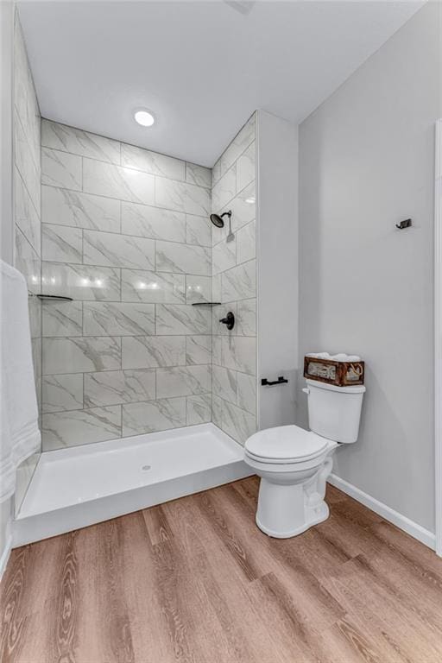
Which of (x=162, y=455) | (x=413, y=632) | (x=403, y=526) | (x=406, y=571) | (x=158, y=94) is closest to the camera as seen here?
(x=413, y=632)

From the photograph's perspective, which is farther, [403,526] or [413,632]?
[403,526]

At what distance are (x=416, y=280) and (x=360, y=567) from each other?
1.34 metres

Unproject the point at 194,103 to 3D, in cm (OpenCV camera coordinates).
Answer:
(-18, -157, 199)

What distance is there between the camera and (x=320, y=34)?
1544mm

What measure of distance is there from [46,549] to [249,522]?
1.01 m

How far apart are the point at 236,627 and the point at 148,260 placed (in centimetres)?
232

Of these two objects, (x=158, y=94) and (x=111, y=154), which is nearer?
(x=158, y=94)

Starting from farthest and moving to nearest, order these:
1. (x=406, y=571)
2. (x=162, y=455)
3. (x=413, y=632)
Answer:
(x=162, y=455)
(x=406, y=571)
(x=413, y=632)

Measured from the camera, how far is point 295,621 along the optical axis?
3.41 feet

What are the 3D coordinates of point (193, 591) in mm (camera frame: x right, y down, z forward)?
(-110, 1049, 1164)

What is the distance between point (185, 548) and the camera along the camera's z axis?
1.40 m

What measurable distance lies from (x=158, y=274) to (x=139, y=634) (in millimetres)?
2192

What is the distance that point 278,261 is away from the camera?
214 cm

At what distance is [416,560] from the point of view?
4.26ft

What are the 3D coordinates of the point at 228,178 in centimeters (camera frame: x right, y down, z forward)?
(6, -131, 247)

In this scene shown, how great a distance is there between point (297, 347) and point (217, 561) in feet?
4.67

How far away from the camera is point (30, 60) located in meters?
1.69

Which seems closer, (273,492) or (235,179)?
(273,492)

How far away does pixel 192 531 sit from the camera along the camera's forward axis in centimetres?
151

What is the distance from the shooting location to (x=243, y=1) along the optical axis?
4.47 ft

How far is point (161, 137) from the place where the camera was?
7.63 ft

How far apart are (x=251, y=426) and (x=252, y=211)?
5.20 ft
